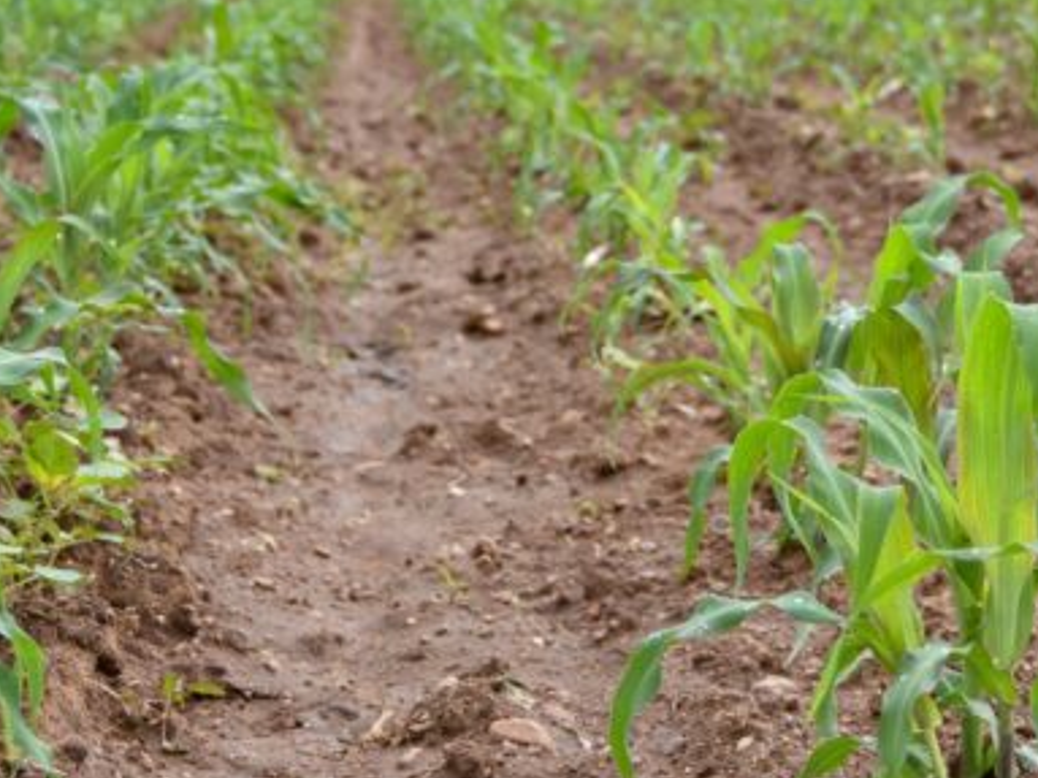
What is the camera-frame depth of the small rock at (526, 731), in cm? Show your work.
Edge pixels: (489, 727), (554, 740)
Physical size across the line of sight ≈ 10.8 cm
Size in pixels = √((554 - 489)² + (740 - 727)²) = 66 px
Focal length ≈ 1850 px
Depth = focal length · physical size / size in pixels = 1850 · 10.8 / 66 = 302.7 cm
